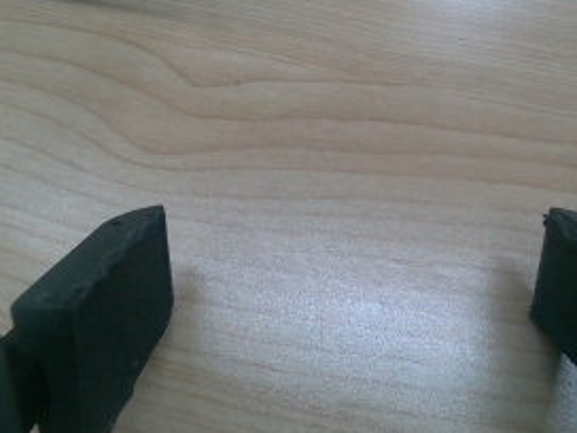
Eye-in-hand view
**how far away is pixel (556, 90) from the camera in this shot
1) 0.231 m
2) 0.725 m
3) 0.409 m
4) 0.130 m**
4

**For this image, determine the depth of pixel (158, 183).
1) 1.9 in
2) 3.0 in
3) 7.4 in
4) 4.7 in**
4

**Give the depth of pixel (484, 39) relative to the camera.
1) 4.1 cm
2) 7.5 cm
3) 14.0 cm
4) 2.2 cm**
3

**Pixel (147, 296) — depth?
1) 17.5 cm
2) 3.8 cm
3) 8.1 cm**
3

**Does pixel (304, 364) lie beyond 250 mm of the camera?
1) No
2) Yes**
1

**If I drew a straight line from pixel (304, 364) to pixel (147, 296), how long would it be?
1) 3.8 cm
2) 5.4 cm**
1

